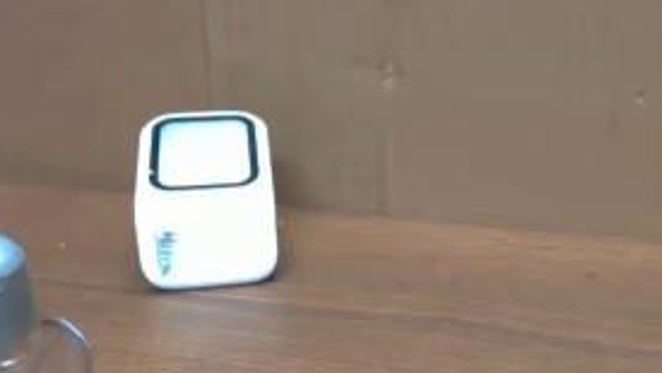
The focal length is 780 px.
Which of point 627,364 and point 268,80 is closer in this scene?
point 627,364

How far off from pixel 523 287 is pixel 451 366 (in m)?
0.11

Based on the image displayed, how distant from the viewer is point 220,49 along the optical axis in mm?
659

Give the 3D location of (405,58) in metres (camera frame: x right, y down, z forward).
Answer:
(0.060, -0.098, 0.610)

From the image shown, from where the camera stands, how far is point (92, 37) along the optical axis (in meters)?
0.69

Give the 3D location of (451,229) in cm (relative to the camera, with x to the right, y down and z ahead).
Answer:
(9.9, 3.5, 62.6)

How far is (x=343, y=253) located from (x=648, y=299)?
225 mm

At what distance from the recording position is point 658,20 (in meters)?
0.54

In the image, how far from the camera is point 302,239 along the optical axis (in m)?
0.62

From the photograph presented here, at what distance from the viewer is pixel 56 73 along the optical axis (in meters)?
0.72

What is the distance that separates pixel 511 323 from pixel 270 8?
311 millimetres

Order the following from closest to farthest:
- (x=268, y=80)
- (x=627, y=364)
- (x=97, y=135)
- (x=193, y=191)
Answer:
(x=627, y=364)
(x=193, y=191)
(x=268, y=80)
(x=97, y=135)

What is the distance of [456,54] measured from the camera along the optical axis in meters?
0.59

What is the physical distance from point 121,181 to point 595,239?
41.8 cm

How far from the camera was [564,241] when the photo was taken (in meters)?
0.59

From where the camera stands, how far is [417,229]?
0.63 m

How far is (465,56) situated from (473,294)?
186 mm

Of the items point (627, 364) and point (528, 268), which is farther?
point (528, 268)

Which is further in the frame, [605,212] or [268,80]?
[268,80]

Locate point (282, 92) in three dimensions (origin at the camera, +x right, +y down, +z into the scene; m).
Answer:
(-0.035, -0.075, 0.653)

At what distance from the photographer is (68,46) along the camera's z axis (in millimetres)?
704

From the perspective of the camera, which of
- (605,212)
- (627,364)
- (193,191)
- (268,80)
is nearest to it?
(627,364)

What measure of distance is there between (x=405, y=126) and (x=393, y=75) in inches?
1.61
